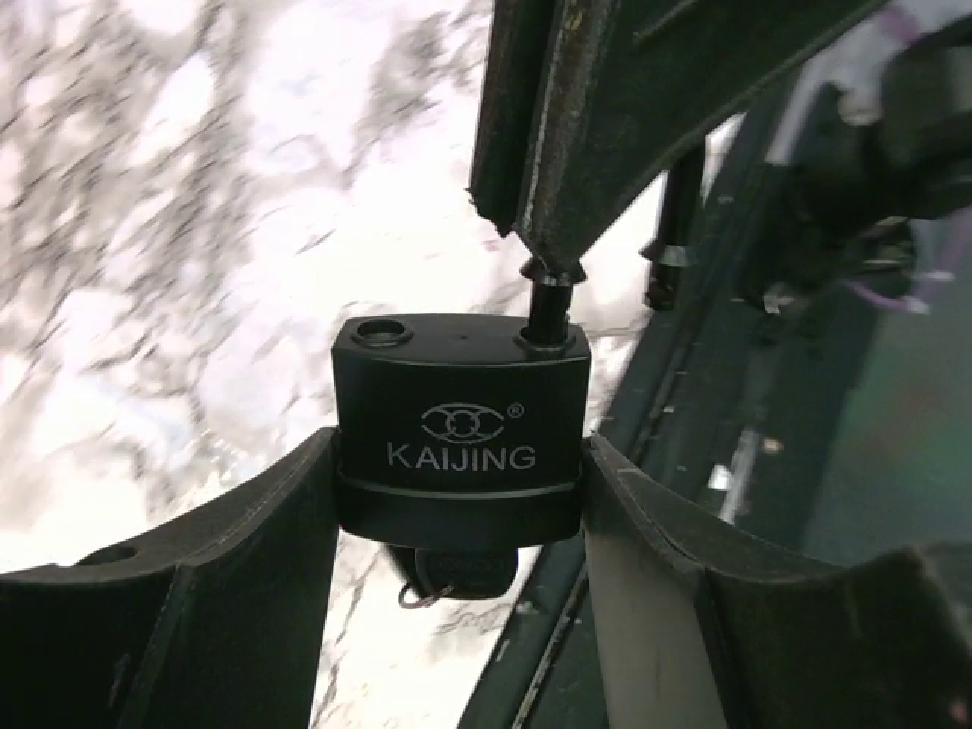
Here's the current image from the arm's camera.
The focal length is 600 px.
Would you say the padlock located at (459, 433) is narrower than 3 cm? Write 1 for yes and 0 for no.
0
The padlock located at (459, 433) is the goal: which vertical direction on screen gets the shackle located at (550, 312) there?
down
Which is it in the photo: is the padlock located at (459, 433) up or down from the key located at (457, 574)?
up
